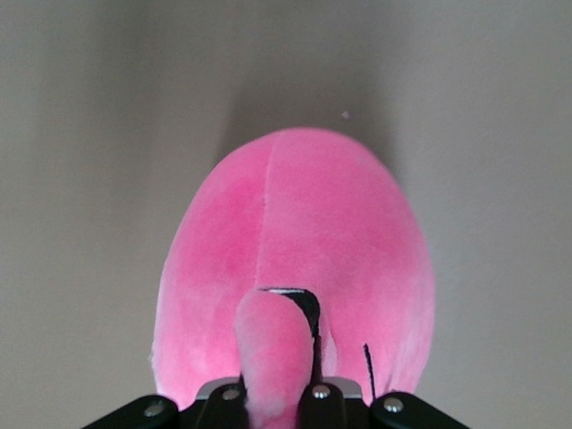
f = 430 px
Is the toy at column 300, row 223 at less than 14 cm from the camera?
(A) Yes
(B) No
(B) No
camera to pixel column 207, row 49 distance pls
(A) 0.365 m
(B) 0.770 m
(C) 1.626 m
(A) 0.365 m
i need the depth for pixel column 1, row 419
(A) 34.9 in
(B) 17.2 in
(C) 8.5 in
(B) 17.2 in
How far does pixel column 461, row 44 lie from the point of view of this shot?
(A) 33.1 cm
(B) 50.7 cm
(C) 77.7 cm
(A) 33.1 cm
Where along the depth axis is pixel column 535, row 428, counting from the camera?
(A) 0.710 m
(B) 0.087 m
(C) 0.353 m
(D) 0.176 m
(C) 0.353 m
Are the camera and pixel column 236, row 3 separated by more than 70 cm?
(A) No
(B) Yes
(A) No
